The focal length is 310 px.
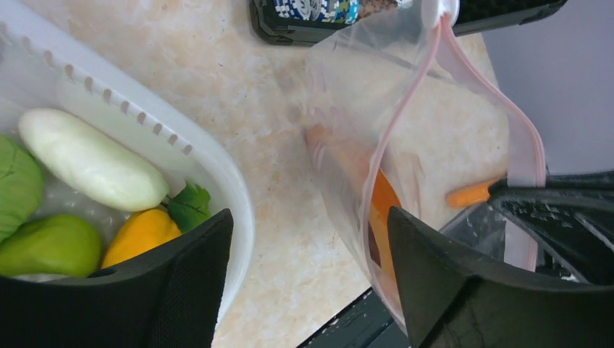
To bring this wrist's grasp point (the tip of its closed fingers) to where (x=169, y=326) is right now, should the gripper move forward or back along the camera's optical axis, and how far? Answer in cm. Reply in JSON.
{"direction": "back", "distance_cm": 6.8}

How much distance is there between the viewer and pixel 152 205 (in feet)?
0.962

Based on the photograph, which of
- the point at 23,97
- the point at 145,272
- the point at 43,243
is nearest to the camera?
the point at 145,272

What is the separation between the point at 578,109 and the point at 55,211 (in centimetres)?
83.0

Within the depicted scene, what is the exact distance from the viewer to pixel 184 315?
0.090m

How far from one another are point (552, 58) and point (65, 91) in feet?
2.516

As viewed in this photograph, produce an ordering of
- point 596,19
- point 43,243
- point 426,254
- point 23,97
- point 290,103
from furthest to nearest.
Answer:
point 596,19 → point 290,103 → point 23,97 → point 43,243 → point 426,254

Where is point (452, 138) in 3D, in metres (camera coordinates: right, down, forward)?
(0.253, -0.063, 0.560)

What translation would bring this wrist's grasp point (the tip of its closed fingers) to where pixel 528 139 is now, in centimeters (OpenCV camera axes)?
(10.5, -3.6, 0.1)

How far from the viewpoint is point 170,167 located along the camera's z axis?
291 millimetres

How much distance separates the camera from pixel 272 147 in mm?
401

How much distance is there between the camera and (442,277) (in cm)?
8.7

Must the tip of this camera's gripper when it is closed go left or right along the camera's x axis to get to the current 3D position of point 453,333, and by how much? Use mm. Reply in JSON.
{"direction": "right", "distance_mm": 37}

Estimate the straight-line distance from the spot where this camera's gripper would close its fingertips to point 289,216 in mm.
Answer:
262

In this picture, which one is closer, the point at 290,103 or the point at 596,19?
the point at 290,103

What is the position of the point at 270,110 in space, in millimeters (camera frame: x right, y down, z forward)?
(-54, -81, 402)

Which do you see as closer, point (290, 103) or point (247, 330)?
point (247, 330)

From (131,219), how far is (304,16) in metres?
0.295

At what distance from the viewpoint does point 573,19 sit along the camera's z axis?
543 mm

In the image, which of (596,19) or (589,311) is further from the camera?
(596,19)

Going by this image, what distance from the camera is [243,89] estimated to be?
38.8cm

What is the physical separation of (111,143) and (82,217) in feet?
0.281

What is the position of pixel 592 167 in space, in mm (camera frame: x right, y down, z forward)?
(565, -13, 623)

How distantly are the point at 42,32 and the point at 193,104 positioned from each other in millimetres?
180

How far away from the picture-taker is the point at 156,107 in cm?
20.7

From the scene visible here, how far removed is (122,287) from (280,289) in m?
0.358

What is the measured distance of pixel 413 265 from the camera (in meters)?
0.112
